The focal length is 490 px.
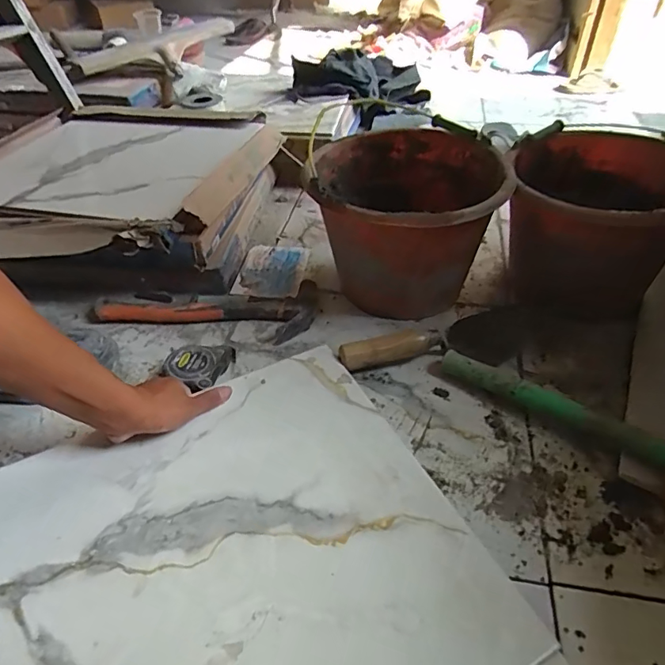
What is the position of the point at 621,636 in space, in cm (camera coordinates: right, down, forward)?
(24.3, 25.6, 41.3)

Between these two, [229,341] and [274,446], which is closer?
[274,446]

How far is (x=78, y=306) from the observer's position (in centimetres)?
76.4

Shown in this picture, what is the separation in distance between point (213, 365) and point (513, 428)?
1.238ft

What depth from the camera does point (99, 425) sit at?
1.614 ft

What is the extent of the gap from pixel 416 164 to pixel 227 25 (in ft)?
2.985

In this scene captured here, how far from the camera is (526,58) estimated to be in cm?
169.6

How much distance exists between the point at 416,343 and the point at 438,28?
6.048 ft

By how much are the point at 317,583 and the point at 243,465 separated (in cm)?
14.3

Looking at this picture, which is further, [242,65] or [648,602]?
[242,65]

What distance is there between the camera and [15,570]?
44.1 centimetres

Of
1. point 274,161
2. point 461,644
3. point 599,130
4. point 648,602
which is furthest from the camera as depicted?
point 274,161

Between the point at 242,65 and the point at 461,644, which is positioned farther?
the point at 242,65

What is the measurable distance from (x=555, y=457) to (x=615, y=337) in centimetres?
21.9

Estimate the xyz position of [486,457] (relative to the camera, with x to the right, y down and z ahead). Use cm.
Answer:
(17.2, 14.0, 54.9)

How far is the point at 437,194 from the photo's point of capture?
794mm

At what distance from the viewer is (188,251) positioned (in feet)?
2.389

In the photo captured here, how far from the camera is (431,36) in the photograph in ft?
6.472

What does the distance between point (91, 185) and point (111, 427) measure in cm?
48.1

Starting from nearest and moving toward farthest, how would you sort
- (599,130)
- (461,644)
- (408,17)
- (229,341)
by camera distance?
(461,644) < (229,341) < (599,130) < (408,17)

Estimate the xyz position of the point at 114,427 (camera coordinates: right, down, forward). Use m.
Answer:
(-0.218, 0.095, 0.490)

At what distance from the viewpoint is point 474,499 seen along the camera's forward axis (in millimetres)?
513

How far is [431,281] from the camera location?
2.196ft
